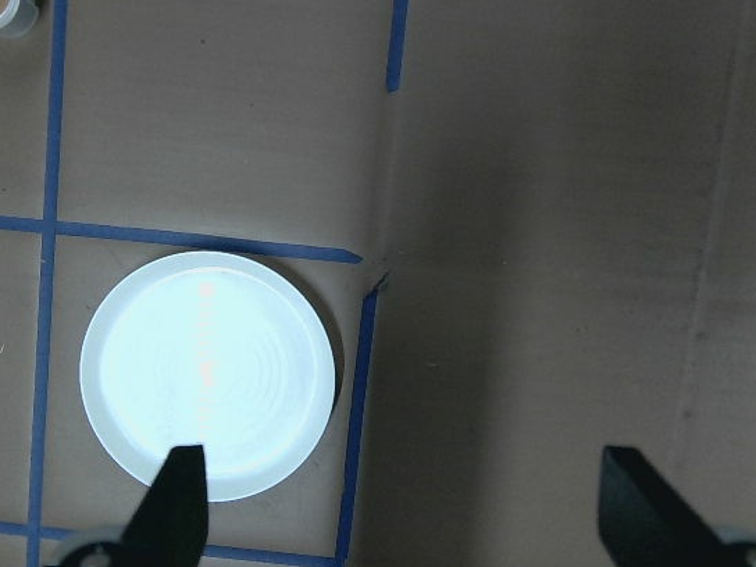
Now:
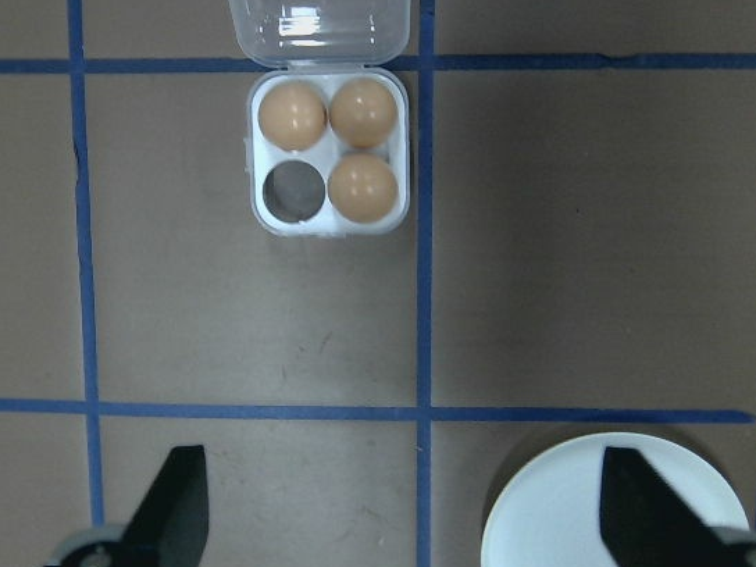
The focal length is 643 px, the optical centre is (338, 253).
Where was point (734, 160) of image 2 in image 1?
[350, 6]
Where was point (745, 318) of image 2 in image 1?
[353, 160]
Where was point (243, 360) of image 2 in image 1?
out of view
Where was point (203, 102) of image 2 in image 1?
out of view
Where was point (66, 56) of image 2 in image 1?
out of view
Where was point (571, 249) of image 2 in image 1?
[195, 77]
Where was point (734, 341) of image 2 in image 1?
[342, 181]
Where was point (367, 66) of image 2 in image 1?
out of view
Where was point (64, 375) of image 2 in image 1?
out of view
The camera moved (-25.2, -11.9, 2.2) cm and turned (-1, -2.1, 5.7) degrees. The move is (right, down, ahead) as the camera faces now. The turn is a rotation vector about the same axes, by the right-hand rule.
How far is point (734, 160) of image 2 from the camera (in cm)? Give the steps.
Match in image 1: (350, 6)
Lens distortion: small
Without the rotation = (350, 6) rotated by (1, 2.1, -5.7) degrees = (348, -8)
Shift in x = 348 − 734 = -386 px
Pixels from centre = 348 − 338 = 10 px
Depth = (focal length × move right − pixels from centre × move ahead) ÷ shift = (643 × (-25.2) − 10 × 2.2) ÷ (-386) = (-16203.6 − 22) ÷ (-386) = -16225.6 ÷ (-386) = 42.0 cm
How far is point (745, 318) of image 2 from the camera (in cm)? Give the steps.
Match in image 1: (353, 160)
Lens distortion: small
Without the rotation = (353, 160) rotated by (1, 2.1, -5.7) degrees = (367, 146)
Shift in x = 367 − 745 = -378 px
Pixels from centre = 367 − 338 = 29 px
Depth = (focal length × move right − pixels from centre × move ahead) ÷ shift = (643 × (-25.2) − 29 × 2.2) ÷ (-378) = (-16203.6 − 63.8) ÷ (-378) = -16267.4 ÷ (-378) = 43.0 cm
